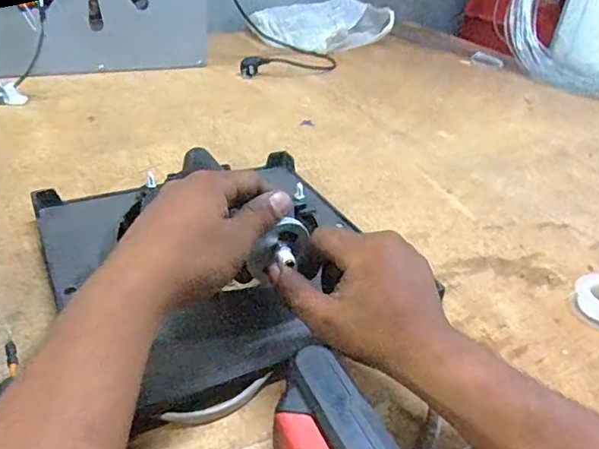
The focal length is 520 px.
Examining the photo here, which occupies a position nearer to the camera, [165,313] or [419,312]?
[165,313]

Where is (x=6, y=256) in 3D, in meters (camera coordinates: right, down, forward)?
(-0.280, 0.030, 0.488)

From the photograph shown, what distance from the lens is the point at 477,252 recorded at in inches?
22.18

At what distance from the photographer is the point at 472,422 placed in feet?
1.01

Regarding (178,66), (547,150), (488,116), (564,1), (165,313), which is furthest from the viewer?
(564,1)

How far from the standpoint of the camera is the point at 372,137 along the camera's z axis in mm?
818

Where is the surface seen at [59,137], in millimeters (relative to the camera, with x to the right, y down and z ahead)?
(-335, -122, 719)

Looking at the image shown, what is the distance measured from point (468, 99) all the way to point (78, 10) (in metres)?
0.73

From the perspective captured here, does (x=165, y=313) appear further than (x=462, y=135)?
No

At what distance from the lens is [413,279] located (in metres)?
0.33

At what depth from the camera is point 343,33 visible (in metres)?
1.21

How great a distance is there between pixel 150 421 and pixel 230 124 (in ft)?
1.80

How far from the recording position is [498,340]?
45.0 centimetres

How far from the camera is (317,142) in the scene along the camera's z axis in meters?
0.78

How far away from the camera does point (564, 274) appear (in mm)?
537

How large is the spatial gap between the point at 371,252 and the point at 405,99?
705 mm

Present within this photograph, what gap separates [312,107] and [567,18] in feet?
2.61

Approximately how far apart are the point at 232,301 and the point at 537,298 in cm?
29.8

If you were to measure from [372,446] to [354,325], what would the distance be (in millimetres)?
77

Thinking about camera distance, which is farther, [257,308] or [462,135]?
[462,135]

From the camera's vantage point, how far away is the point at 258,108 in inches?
34.41

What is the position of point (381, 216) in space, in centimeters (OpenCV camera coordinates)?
(9.7, -0.9, 61.4)

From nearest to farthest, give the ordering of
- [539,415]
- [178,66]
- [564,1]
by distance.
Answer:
[539,415] → [178,66] → [564,1]
